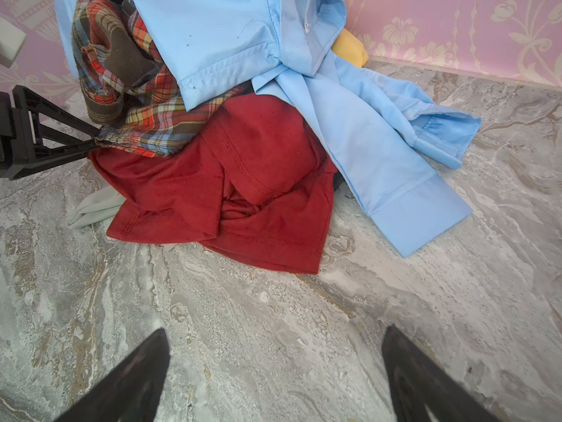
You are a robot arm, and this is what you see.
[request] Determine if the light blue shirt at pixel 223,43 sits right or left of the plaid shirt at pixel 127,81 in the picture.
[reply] right
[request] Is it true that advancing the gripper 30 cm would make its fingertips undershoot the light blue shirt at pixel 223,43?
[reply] No
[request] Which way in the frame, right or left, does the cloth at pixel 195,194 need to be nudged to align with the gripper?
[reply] right
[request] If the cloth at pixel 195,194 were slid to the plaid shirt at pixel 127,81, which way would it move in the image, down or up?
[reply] up
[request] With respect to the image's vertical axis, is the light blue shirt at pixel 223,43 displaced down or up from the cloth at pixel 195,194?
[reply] up
